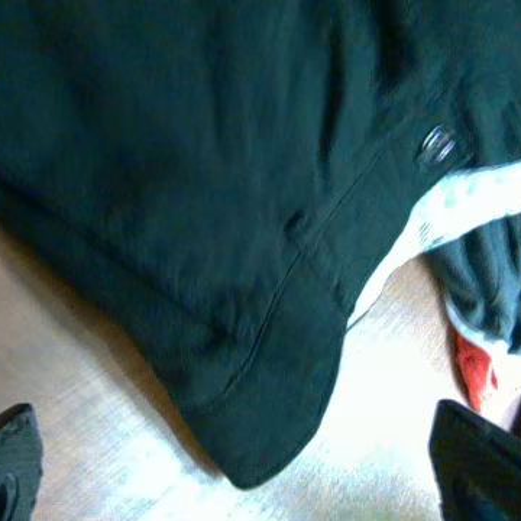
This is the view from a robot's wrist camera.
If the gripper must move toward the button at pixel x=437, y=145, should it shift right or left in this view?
Right.
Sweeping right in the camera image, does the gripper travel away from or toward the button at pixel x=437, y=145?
Toward.
